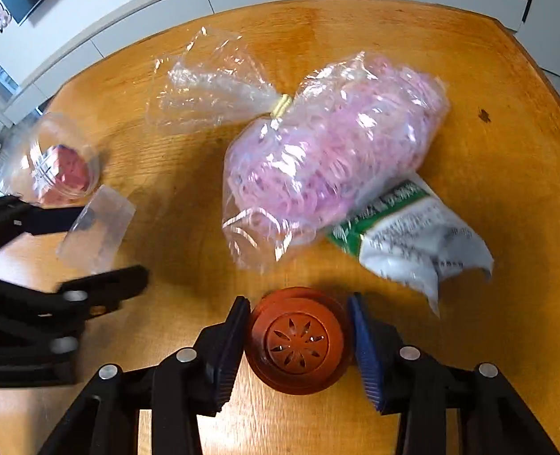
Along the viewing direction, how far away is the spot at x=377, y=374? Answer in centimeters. Approximately 7.0 centimetres.
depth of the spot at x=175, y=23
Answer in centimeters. Approximately 31.0 centimetres.
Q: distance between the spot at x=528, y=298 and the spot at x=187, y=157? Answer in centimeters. Approximately 23.5 centimetres.
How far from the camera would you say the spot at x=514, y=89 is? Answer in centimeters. Approximately 15.3 centimetres.
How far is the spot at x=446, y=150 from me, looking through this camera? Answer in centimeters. Approximately 14.4 centimetres.
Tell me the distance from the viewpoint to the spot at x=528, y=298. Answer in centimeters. Approximately 10.1 centimetres.
